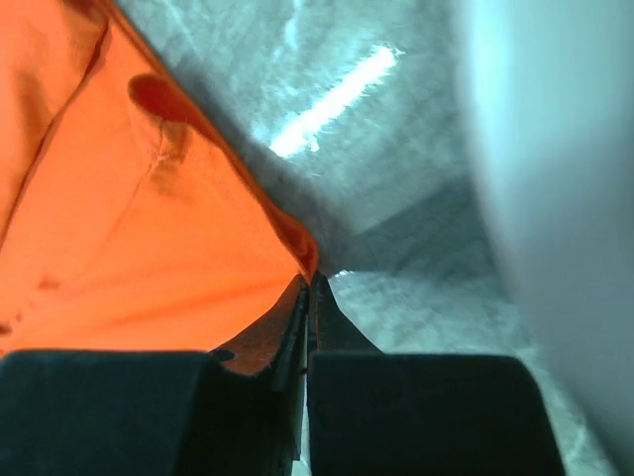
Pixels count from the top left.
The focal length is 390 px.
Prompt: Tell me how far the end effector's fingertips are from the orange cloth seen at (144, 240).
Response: 86 millimeters

